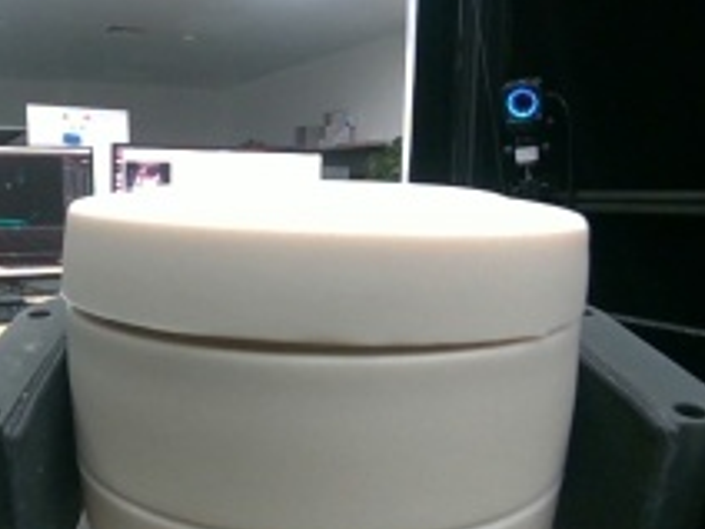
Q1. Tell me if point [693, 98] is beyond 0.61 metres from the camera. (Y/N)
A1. Y.

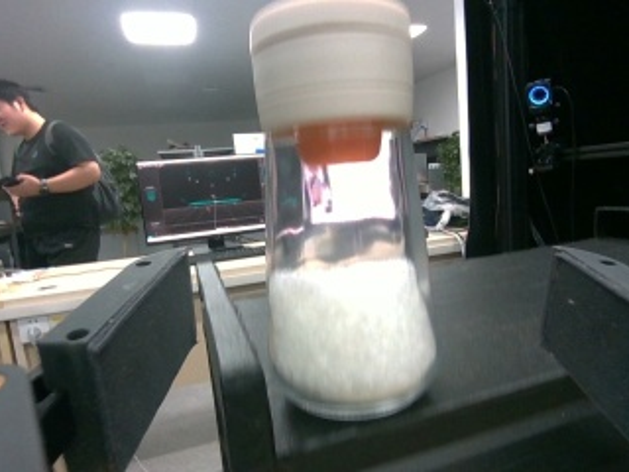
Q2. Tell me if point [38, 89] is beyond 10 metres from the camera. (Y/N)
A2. N.

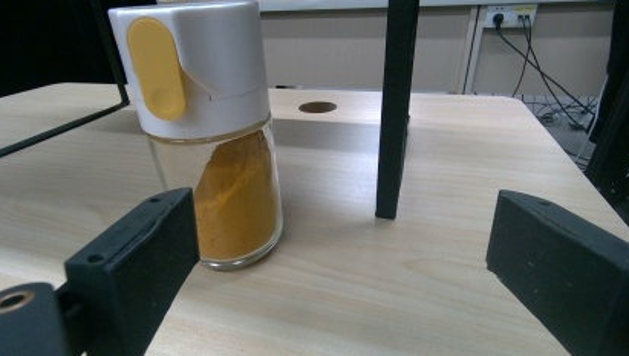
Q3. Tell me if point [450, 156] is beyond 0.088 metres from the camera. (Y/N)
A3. Y.

